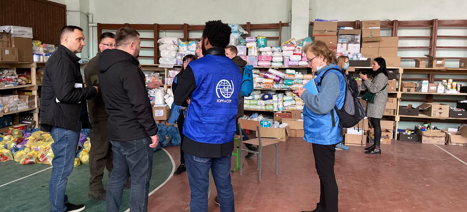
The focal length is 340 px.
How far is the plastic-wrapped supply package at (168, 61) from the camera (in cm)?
751.2
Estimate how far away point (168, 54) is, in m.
7.523
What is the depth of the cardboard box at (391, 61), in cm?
667.2
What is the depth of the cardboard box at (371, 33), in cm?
673.4
